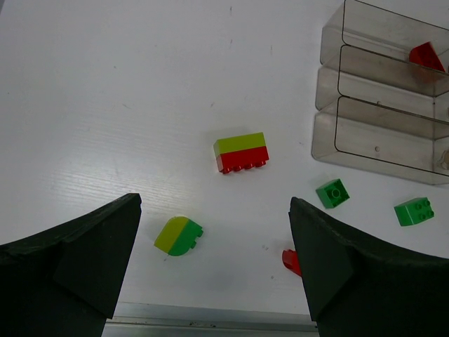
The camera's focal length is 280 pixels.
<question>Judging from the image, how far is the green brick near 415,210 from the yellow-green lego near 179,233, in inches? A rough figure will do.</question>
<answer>Around 14 inches</answer>
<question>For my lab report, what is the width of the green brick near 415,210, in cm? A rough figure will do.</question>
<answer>Around 4 centimeters</answer>
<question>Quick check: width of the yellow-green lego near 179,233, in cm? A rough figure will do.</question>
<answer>Around 4 centimeters</answer>
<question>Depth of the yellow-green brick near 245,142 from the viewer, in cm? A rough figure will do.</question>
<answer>Around 36 centimeters</answer>
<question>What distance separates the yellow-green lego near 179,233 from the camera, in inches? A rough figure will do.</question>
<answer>Around 13 inches</answer>
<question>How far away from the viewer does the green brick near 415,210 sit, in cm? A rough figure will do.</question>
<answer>Around 41 centimeters</answer>
